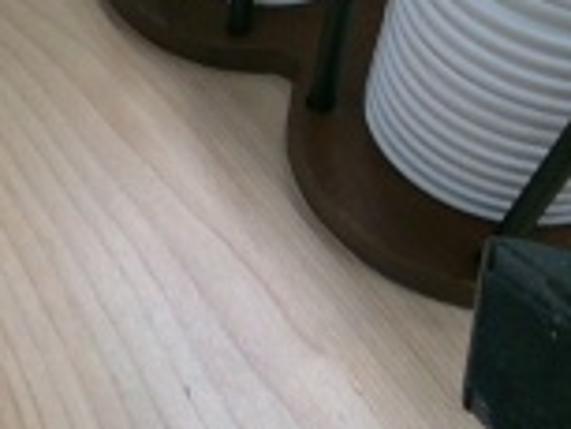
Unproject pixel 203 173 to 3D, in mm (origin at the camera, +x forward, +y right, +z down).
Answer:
(233, -24, -12)

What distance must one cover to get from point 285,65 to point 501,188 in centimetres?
7.8

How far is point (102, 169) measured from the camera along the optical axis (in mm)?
229

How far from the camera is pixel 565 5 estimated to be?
0.549ft

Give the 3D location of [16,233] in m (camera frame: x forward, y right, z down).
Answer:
(0.214, -0.074, 0.005)

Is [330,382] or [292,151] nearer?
[330,382]

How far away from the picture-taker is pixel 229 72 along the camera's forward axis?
0.841ft

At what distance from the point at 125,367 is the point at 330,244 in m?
0.065

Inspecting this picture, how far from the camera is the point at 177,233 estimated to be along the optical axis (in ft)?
0.721

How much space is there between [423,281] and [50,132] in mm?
114

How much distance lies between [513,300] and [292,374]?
10.9 centimetres

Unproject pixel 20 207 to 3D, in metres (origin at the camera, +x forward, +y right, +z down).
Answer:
(0.219, -0.074, -0.002)

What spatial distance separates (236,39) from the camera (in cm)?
25.0

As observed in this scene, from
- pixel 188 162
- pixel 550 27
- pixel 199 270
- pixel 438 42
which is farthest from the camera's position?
pixel 188 162

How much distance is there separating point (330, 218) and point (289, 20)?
0.230 ft

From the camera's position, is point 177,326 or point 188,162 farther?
point 188,162

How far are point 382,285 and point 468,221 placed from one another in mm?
26

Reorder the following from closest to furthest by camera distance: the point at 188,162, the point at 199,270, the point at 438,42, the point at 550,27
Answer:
the point at 550,27
the point at 438,42
the point at 199,270
the point at 188,162

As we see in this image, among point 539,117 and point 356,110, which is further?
point 356,110

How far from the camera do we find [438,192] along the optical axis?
0.220 m

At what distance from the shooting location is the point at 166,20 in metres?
0.252

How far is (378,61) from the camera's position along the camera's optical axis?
22.4 cm

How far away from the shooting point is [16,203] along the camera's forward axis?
0.719 ft
